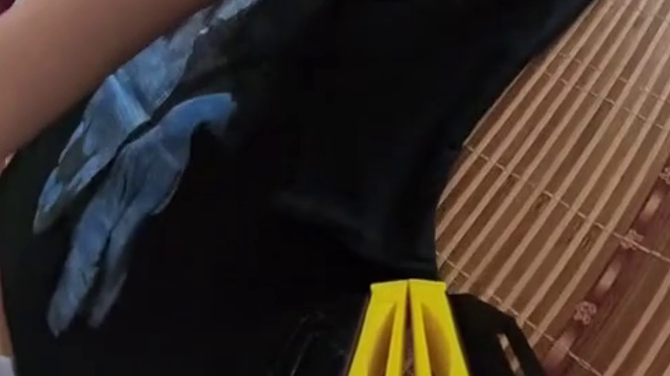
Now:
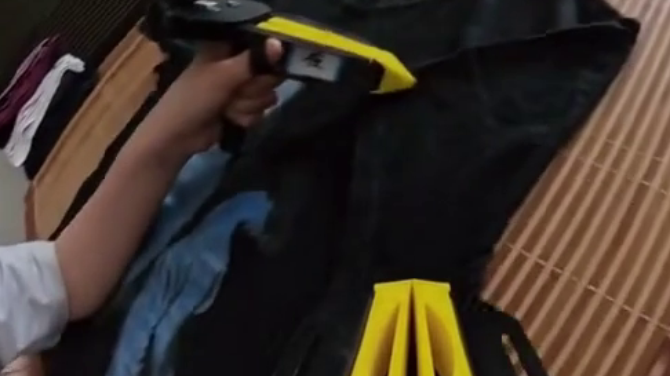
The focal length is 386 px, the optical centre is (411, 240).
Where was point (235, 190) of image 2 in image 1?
[196, 91]
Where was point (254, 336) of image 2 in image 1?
[209, 235]
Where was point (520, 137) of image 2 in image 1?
[489, 46]
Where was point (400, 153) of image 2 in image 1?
[367, 56]
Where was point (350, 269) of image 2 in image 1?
[309, 166]
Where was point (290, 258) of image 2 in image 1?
[249, 157]
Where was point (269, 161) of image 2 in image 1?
[235, 64]
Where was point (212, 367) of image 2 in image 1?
[167, 268]
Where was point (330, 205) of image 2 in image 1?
[293, 106]
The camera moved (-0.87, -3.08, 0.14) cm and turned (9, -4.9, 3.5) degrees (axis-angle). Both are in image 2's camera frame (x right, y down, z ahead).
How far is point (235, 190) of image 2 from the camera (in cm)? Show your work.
In image 1: (196, 91)
Lens distortion: too large to triangulate
Estimated depth ≈ 41.3 cm
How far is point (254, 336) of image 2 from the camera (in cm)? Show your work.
In image 1: (209, 235)
Lens distortion: too large to triangulate
Estimated depth ≈ 33.3 cm
